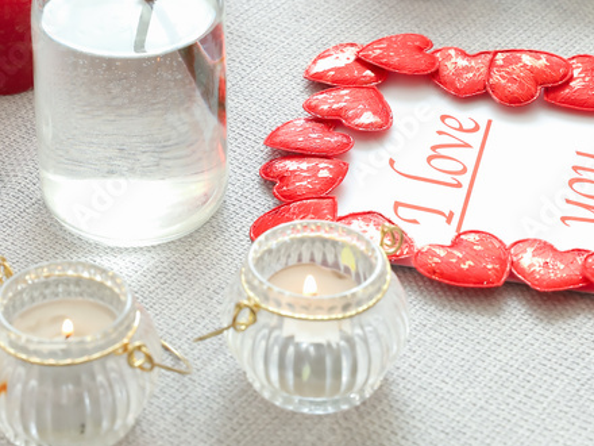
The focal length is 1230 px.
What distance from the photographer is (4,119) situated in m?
0.80

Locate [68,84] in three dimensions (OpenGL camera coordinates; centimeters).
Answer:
(-12, 7, -66)

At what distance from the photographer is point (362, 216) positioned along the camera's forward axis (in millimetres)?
714

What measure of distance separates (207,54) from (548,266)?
0.22 meters

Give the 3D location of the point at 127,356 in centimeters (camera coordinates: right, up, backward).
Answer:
(-8, -6, -56)

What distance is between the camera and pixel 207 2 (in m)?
0.66

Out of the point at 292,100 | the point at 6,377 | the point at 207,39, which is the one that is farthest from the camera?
the point at 292,100

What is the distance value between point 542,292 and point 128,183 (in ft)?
0.78

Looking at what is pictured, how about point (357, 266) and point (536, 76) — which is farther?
point (536, 76)

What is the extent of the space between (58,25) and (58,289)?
155 millimetres

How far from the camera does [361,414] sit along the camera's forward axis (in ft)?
2.01

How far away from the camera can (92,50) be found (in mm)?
643

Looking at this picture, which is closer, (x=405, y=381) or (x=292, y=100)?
(x=405, y=381)

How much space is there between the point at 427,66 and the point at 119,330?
36 centimetres

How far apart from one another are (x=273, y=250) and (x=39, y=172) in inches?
7.9

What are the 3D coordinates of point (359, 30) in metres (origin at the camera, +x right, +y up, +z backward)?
(0.05, 0.14, -0.88)

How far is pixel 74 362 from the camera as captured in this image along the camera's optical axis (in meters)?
0.54

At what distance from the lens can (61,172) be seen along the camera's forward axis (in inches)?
27.4

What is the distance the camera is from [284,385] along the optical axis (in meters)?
0.59

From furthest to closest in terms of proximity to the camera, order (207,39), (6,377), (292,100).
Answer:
1. (292,100)
2. (207,39)
3. (6,377)

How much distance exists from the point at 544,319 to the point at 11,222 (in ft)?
1.02

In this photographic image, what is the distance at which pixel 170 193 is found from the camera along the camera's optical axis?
2.28 ft

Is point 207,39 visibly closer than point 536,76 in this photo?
Yes
